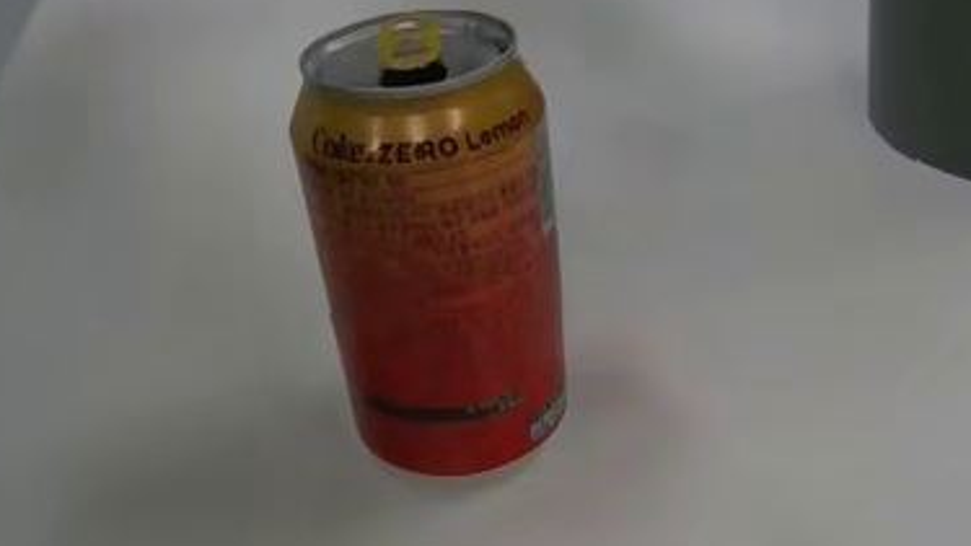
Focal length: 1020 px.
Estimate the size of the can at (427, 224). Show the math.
True size ~ 12.7 cm
Edges: (408, 15), (451, 474)
Size in the image = sqrt((451 - 408)**2 + (474 - 15)**2) = 461 px
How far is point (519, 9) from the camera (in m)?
0.664
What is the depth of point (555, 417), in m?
0.308
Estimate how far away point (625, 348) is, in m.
0.352
